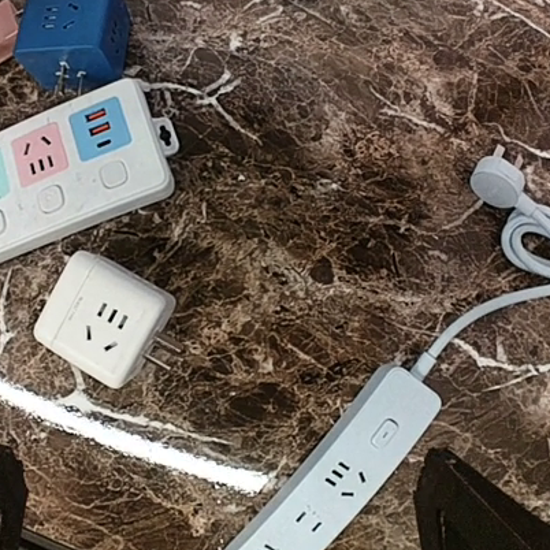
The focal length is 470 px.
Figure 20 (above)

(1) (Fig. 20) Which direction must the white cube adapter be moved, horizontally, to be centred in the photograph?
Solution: right
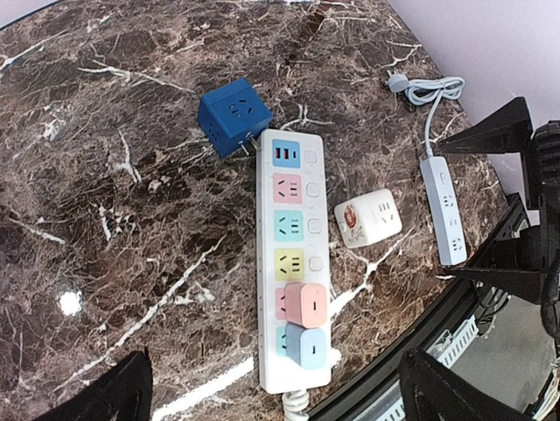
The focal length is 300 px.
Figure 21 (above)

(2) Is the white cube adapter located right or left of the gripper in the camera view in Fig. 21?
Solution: right
